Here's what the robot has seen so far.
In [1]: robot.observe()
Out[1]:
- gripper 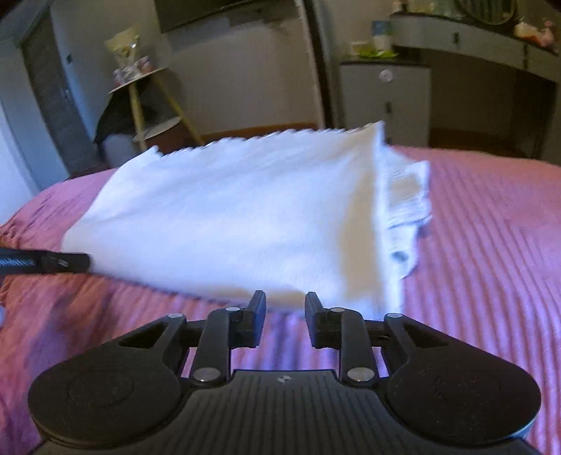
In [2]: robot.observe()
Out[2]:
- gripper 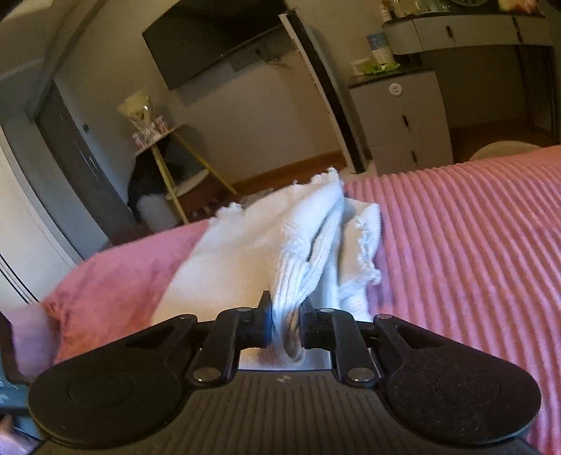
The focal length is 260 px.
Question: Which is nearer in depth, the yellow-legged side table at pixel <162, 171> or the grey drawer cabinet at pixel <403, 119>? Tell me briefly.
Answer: The grey drawer cabinet is nearer.

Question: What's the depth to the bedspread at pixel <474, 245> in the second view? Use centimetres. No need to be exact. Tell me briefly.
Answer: Looks like 19 cm.

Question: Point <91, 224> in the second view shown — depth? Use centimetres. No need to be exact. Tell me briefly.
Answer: Depth: 270 cm.

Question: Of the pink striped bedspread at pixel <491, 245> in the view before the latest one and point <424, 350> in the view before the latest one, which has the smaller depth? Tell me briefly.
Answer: Point <424, 350> in the view before the latest one is nearer.

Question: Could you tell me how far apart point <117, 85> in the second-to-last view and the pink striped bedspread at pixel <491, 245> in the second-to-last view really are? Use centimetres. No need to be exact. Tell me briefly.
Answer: Roughly 189 cm.

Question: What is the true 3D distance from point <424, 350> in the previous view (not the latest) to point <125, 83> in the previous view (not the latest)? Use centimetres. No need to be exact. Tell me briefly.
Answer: 179 cm

